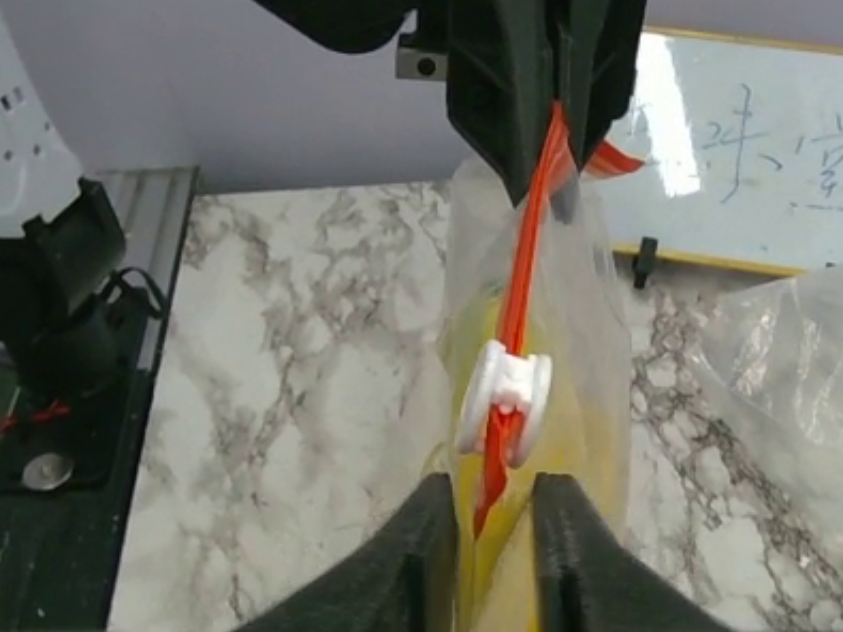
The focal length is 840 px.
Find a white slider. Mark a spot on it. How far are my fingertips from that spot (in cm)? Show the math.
Where the fingertips would meet: at (494, 485), depth ≈ 14.9 cm
White slider: at (509, 383), depth ≈ 13.9 cm
Ahead = object depth - fingertip depth = 13.9 - 14.9 = -1.0 cm
Right of the fingertips ≈ 0.3 cm
Down from the fingertips ≈ -1.8 cm
Distance = sqrt(ahead^2 + right^2 + down^2) = sqrt((-1.0)^2 + 0.3^2 + (-1.8)^2) = 2.1 cm
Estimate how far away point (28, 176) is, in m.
0.458
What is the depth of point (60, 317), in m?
0.507
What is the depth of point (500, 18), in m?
0.219
